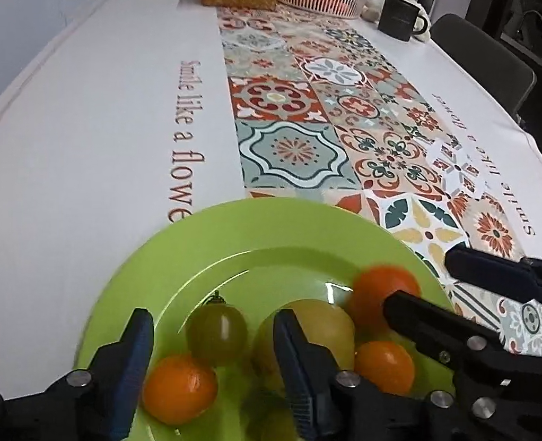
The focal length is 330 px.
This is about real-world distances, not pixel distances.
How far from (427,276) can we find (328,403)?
0.506ft

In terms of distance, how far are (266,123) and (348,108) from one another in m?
0.11

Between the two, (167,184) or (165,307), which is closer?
(165,307)

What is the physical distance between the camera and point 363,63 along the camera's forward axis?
18.31 inches

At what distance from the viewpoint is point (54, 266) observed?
0.17 meters

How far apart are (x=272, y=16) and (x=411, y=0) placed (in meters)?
0.47

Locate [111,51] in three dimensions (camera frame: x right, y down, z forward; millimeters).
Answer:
(-214, -244, 377)

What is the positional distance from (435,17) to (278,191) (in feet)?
6.86

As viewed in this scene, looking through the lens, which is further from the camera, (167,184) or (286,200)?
(167,184)

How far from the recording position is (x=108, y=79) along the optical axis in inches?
12.73

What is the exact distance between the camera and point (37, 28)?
96.5cm

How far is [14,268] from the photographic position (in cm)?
16.4

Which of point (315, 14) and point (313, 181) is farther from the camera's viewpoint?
point (315, 14)

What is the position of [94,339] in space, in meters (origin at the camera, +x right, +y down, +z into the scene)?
(-0.083, 0.057, 0.132)

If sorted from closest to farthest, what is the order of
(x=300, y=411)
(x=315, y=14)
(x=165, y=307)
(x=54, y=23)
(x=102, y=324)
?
1. (x=300, y=411)
2. (x=102, y=324)
3. (x=165, y=307)
4. (x=315, y=14)
5. (x=54, y=23)

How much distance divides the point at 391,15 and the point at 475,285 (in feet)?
2.33

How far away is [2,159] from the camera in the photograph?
22.1 centimetres

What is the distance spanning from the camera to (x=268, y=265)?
19.4cm

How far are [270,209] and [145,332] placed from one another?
12.4 cm

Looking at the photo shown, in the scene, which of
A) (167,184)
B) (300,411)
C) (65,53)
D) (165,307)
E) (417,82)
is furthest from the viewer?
(417,82)

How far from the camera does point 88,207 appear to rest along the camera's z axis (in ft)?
0.68

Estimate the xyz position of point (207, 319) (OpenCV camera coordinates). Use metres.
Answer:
(-0.028, 0.045, 0.143)

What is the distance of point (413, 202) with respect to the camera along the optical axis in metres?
0.27
